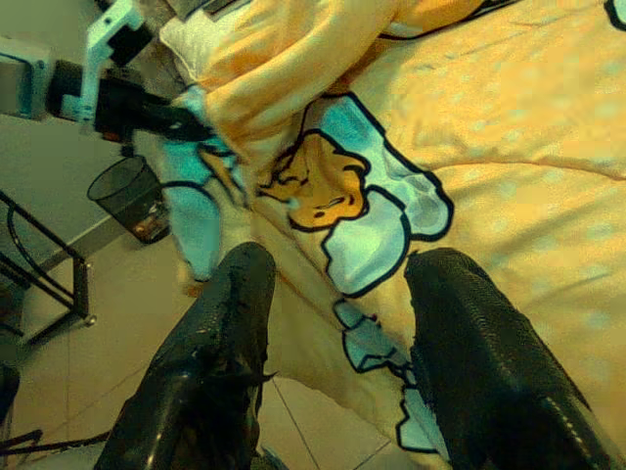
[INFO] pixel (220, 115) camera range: 38.0 cm
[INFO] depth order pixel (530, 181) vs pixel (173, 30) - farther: pixel (173, 30)
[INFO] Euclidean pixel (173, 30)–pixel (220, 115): 85.8 cm
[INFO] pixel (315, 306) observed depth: 40.1 cm
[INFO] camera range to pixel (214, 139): 40.1 cm
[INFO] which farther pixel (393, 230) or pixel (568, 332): pixel (393, 230)
